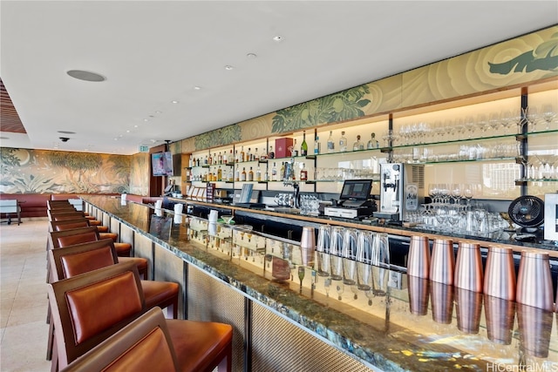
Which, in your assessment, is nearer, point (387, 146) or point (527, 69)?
point (527, 69)

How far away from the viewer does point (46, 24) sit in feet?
9.27

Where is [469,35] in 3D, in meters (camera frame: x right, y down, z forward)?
(1.74, -1.37, 2.92)

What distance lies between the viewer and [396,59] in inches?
137

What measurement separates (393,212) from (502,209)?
44.4 inches

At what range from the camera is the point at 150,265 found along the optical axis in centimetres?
293

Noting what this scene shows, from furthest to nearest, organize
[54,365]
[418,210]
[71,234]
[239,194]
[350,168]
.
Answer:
[239,194], [350,168], [418,210], [71,234], [54,365]

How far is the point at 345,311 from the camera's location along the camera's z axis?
2.97 feet

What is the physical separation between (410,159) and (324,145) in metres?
1.70

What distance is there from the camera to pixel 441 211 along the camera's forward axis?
332cm

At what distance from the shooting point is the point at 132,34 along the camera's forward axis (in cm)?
297

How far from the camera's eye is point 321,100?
16.2 feet

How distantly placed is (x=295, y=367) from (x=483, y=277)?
73 centimetres

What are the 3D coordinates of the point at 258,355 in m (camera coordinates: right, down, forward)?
(-0.09, 0.71, 1.35)

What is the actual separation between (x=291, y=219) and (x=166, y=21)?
2.88 m

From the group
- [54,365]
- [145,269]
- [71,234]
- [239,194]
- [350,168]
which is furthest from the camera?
[239,194]

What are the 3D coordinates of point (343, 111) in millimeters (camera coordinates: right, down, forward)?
(926, -1069, 4570)

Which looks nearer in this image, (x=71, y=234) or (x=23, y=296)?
(x=71, y=234)

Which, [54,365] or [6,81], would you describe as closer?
[54,365]

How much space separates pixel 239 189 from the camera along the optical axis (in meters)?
7.67

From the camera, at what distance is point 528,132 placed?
3066mm

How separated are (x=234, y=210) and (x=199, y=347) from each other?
473 cm

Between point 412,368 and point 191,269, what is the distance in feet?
5.25
